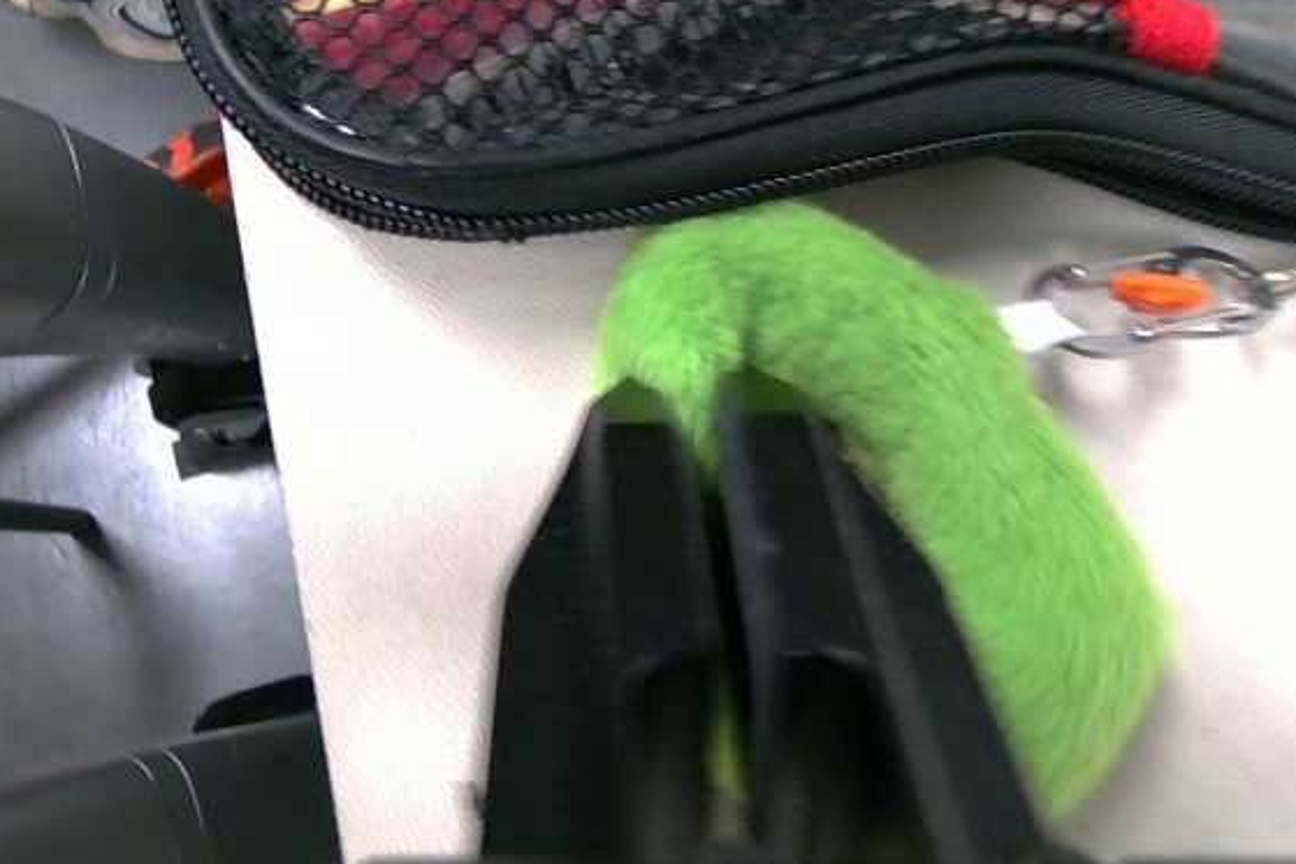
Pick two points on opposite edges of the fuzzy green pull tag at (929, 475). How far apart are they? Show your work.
Physical span ~ 7.1 cm
Edge pixels: (665, 229), (1153, 684)
Span in the image = sqrt((1153 - 665)**2 + (684 - 229)**2) = 667 px
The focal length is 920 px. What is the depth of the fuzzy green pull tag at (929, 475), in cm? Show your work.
Depth = focal length * physical span / span in the image = 920 * 7.1 / 667 = 9.8 cm
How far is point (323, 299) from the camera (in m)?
0.132
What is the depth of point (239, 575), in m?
0.802
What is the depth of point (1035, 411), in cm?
9.6
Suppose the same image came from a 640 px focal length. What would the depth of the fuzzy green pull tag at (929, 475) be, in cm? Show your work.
Depth = focal length * physical span / span in the image = 640 * 7.1 / 667 = 6.8 cm
